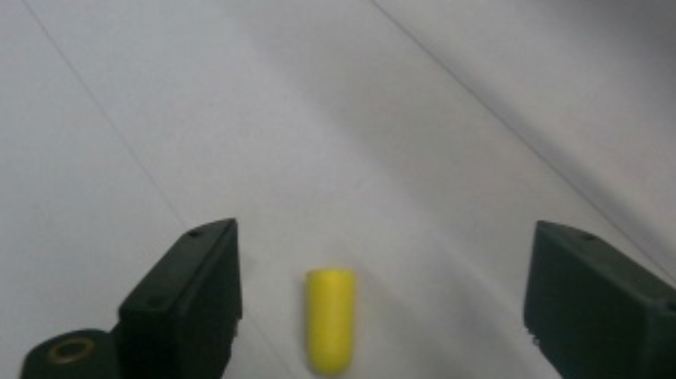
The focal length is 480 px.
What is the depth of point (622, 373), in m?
0.070
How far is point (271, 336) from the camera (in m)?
0.125
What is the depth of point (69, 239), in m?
0.136
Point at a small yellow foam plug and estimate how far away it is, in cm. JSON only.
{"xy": [329, 283], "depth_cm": 11.5}
